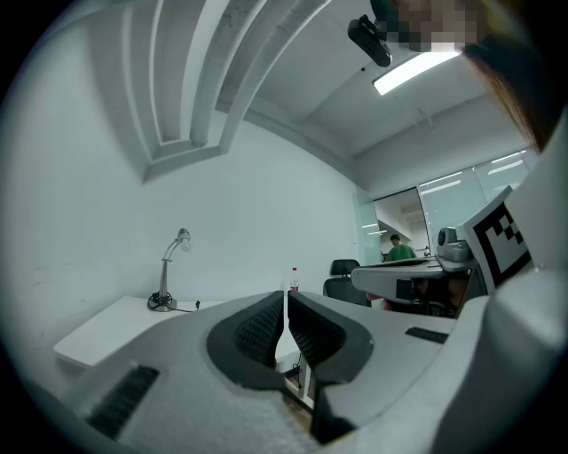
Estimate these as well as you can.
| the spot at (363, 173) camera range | 2689 millimeters |
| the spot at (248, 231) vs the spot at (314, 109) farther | the spot at (314, 109) |
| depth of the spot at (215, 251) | 822 millimeters |
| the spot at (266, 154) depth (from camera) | 1224 millimeters |
